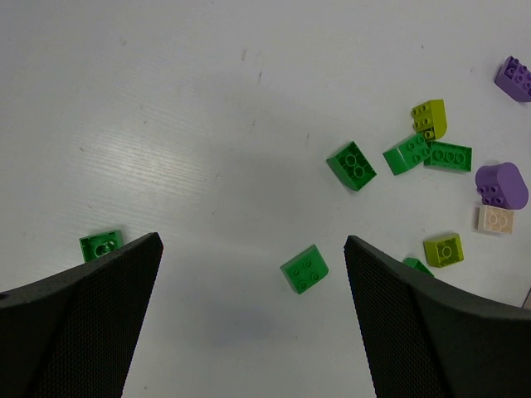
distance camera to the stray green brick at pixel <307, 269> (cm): 34.2
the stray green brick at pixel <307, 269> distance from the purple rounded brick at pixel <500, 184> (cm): 27.0
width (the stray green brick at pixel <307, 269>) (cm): 4.5
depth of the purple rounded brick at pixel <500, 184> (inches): 15.7
